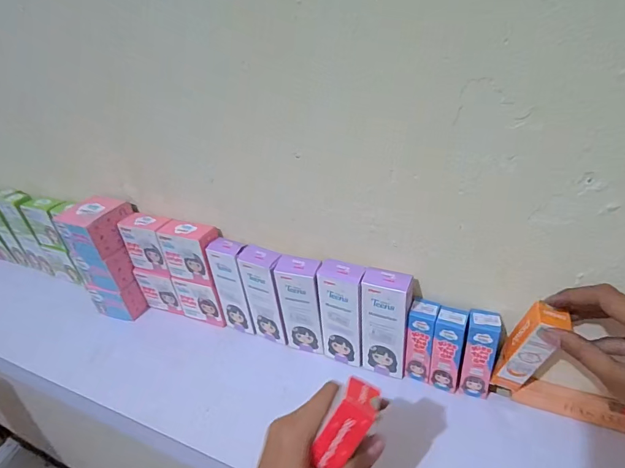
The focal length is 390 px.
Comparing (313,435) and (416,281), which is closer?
(313,435)

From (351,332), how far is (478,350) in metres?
0.112

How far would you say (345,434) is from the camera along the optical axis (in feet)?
0.765

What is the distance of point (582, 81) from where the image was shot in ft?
0.773

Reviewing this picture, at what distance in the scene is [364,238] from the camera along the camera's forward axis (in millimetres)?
352

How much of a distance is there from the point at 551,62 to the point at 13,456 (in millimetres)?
1857

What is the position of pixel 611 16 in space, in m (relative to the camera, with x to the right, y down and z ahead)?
(0.166, -0.121, 0.216)

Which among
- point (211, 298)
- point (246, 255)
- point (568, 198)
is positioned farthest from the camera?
point (211, 298)

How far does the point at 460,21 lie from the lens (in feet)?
0.805

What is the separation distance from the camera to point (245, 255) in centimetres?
39.4

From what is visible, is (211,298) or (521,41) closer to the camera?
(521,41)

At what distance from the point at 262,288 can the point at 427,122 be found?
0.730 ft

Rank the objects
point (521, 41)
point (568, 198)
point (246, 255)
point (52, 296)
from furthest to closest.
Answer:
point (52, 296) > point (246, 255) > point (568, 198) > point (521, 41)

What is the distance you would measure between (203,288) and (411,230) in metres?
0.245

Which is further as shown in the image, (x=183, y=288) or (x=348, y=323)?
(x=183, y=288)

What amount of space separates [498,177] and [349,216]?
0.412ft

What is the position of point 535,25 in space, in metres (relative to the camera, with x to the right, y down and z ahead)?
(0.132, -0.124, 0.231)

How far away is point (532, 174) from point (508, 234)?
0.161 feet

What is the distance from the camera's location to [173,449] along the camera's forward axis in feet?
4.498

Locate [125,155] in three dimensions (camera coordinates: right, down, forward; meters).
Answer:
(-0.224, -0.094, 0.466)

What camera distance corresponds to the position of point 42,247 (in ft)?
1.828

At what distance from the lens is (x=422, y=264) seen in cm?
34.1

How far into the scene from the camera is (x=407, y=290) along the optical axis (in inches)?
12.94
